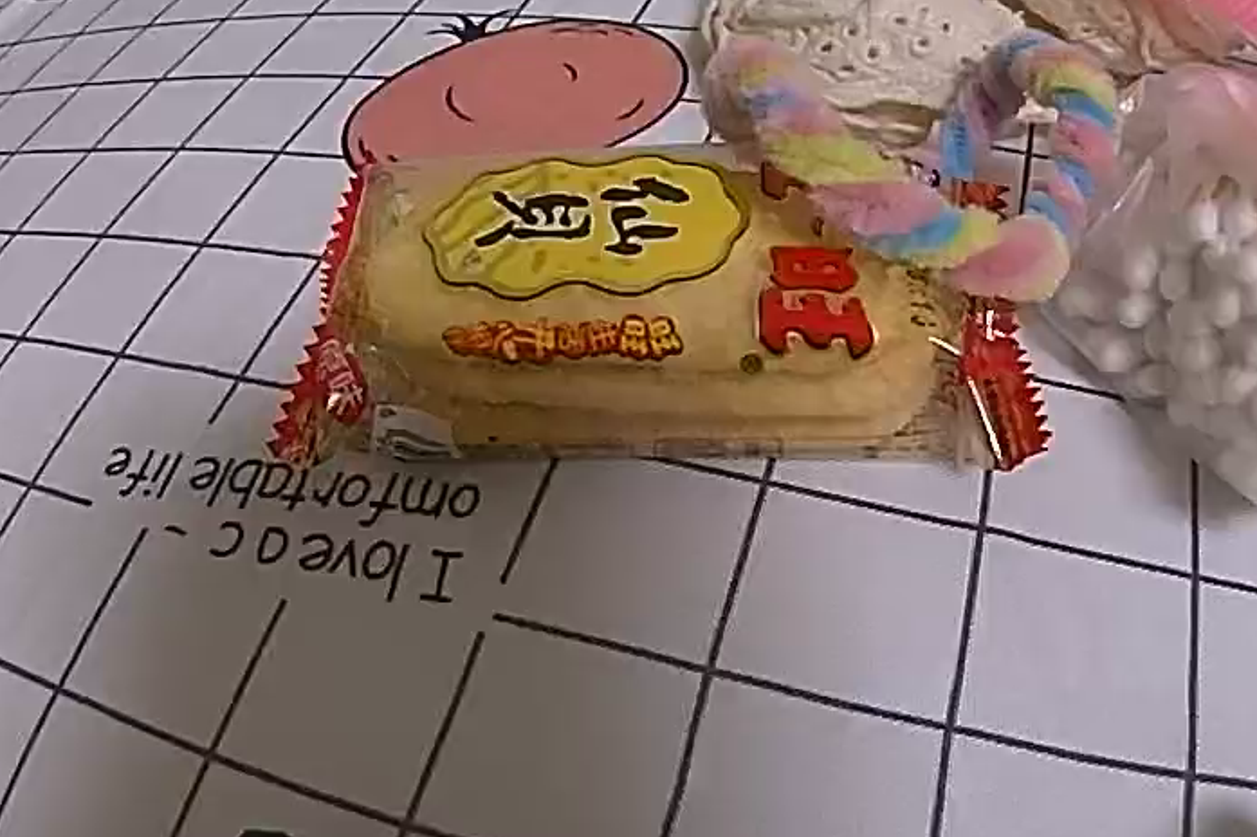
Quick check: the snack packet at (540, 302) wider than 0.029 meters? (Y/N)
Y
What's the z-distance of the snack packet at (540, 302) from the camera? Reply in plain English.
The snack packet at (540, 302) has a depth from the camera of 0.133 meters.
